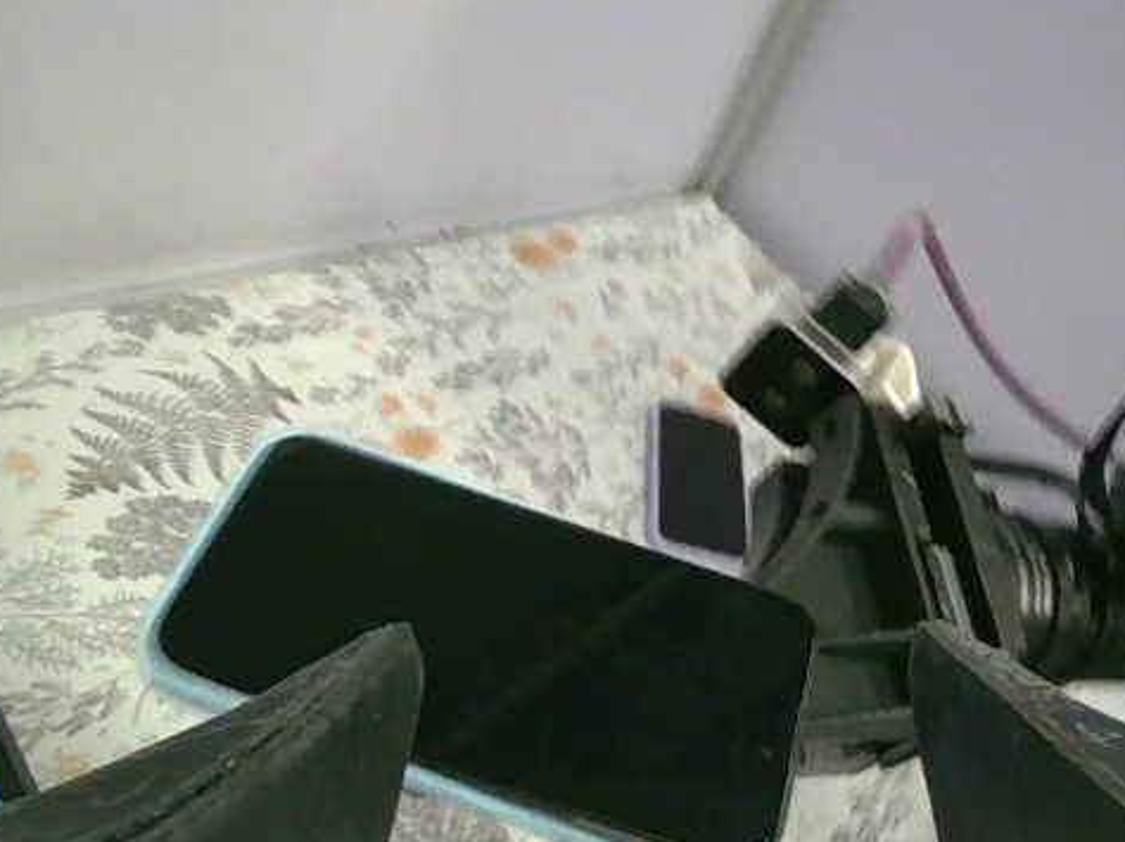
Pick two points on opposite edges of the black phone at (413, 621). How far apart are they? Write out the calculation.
Physical size ≈ 14.3 cm
Opposite edges: (202, 547), (790, 755)
Apparent size = √((790 - 202)² + (755 - 547)²) = 624 px
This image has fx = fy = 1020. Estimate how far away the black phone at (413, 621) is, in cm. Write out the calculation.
Depth = focal length × physical size / apparent size = 1020 × 14.3 / 624 = 23.4 cm
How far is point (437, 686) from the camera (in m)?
0.22
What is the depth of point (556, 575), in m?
0.24
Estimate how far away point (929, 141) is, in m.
0.89
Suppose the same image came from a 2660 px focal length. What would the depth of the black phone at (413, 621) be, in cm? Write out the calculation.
Depth = focal length × physical size / apparent size = 2660 × 14.3 / 624 = 61.0 cm
